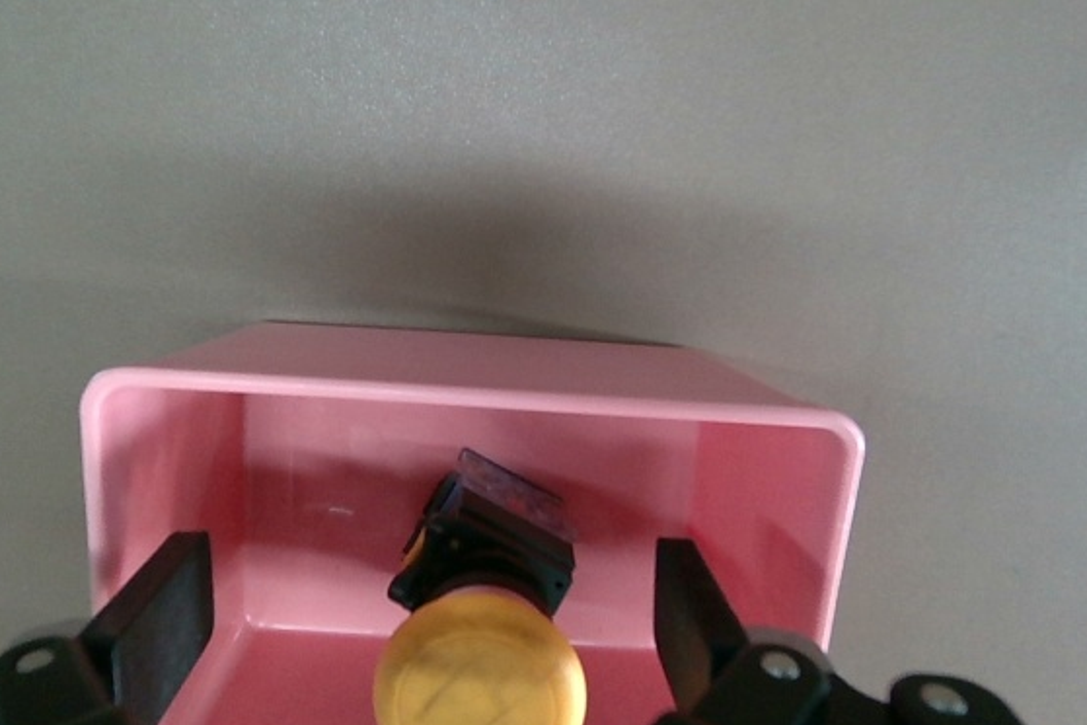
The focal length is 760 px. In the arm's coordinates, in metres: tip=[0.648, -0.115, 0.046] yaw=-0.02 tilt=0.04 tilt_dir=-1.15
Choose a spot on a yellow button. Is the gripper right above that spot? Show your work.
Yellow button: pixel (480, 690)
Spot straight below the gripper: (440, 556)
Error right in the image ≈ 0.008 m
Error up in the image ≈ -0.009 m
Image right, in the arm's axes = (cos(yaw), sin(yaw)) = (cos(-0.02), sin(-0.02)) = (1.000, -0.020)
Image up, in the arm's axes = (-sin(yaw), cos(yaw)) = (0.020, 1.000)
Move = error right * image right + error up * image up = 0.008 * (1.000, -0.020) + (-0.009) * (0.020, 1.000) = (0.008, -0.009) m
Target = tip + move = (0.648, -0.115) + (0.008, -0.009) = (0.656, -0.124) m
Distance to move = sqrt(0.008^2 + (-0.009)^2) = 0.012 m
Lined up (within 0.02 m)? 0.012 < 0.02, so yes
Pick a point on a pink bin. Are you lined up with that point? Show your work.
Pink bin: pixel (154, 414)
Spot straight below the gripper: (440, 556)
Error right in the image ≈ -0.058 m
Error up in the image ≈ 0.034 m
Image right, in the arm's axes = (cos(yaw), sin(yaw)) = (cos(-0.02), sin(-0.02)) = (1.000, -0.020)
Image up, in the arm's axes = (-sin(yaw), cos(yaw)) = (0.020, 1.000)
Move = error right * image right + error up * image up = -0.058 * (1.000, -0.020) + 0.034 * (0.020, 1.000) = (-0.057, 0.035) m
Target = tip + move = (0.648, -0.115) + (-0.057, 0.035) = (0.591, -0.080) m
Distance to move = sqrt((-0.057)^2 + 0.035^2) = 0.067 m
Lined up (within 0.02 m)? 0.067 >= 0.02, so no
